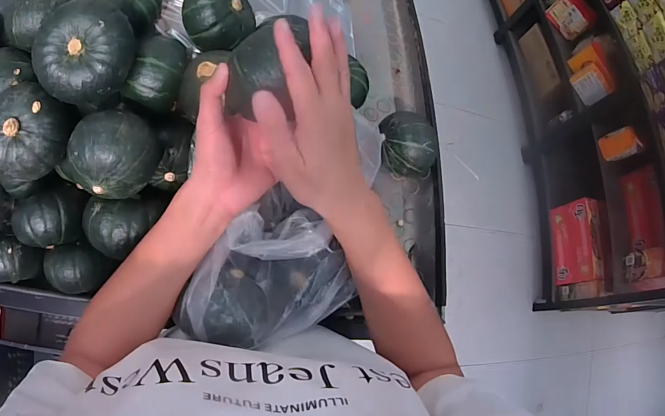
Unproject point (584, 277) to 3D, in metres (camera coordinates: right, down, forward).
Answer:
(1.144, 0.267, 1.456)

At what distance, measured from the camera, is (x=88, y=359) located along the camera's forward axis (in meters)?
0.282

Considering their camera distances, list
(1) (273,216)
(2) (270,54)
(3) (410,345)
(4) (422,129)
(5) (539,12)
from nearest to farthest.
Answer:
(2) (270,54) < (3) (410,345) < (1) (273,216) < (4) (422,129) < (5) (539,12)

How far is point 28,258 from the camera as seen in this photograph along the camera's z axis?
34.7 centimetres

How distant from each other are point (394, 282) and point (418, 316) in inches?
1.73

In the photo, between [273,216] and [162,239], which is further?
[273,216]

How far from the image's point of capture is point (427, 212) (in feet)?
1.820

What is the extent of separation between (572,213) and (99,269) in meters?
1.798

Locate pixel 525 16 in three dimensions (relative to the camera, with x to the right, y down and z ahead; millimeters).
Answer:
(1151, -1084, 1848)

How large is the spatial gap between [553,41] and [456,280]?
4.358ft

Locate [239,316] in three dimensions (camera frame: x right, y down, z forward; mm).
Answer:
(-77, 90, 312)

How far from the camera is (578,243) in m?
1.487

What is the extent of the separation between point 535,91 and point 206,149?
2.047 meters

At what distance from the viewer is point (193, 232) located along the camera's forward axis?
317mm

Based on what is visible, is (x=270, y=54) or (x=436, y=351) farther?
(x=436, y=351)

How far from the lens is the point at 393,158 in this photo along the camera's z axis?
0.522 m

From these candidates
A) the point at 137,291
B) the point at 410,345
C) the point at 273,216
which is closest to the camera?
the point at 137,291

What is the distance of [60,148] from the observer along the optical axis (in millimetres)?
303

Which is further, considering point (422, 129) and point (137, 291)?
point (422, 129)

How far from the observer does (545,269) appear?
1745 millimetres

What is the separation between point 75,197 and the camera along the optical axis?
346mm

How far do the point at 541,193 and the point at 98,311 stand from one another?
196.9 cm

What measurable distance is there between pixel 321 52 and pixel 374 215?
0.436 ft
